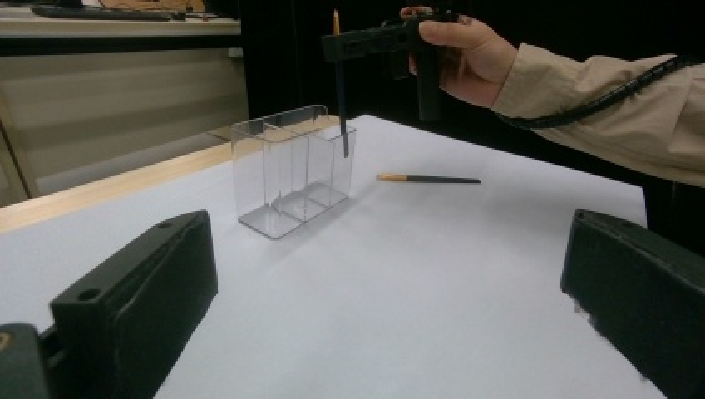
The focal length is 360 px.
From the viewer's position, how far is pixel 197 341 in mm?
239

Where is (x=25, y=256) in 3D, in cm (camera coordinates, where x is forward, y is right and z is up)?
(29.6, -26.9, -4.8)

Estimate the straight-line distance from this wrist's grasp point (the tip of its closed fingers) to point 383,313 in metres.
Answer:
0.184

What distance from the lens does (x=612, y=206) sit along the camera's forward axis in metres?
0.479

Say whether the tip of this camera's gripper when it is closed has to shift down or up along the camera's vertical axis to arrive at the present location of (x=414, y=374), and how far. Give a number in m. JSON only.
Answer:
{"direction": "down", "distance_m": 0.107}

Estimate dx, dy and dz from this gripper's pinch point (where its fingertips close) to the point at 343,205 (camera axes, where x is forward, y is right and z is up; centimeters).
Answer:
(30.6, -1.9, -0.1)

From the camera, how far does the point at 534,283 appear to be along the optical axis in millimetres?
323

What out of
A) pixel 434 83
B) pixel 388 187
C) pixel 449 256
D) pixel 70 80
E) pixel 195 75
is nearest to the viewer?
pixel 449 256

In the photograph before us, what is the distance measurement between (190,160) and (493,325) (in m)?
0.462

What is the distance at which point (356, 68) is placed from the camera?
1190mm

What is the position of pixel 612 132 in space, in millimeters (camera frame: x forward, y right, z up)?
(346, 254, 65)

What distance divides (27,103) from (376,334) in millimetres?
1462

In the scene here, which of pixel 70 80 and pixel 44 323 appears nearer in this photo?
pixel 44 323

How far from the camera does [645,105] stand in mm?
332

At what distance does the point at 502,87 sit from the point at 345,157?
17.5 centimetres

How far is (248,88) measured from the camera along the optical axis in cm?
137.0

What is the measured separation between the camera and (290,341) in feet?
0.806

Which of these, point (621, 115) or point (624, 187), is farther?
point (624, 187)

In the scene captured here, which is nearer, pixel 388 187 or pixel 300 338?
pixel 300 338

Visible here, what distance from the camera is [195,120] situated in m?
1.745

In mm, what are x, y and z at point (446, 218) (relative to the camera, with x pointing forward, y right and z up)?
(413, 110, -23)

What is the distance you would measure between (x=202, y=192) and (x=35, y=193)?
4.168 feet

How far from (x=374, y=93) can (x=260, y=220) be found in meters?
0.908

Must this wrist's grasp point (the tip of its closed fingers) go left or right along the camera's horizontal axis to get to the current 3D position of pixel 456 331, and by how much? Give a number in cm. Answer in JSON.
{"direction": "right", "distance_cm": 6.8}

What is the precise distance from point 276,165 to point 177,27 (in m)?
1.217

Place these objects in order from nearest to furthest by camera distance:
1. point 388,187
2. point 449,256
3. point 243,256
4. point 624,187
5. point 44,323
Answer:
point 44,323
point 243,256
point 449,256
point 388,187
point 624,187

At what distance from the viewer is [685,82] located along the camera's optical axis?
1.049ft
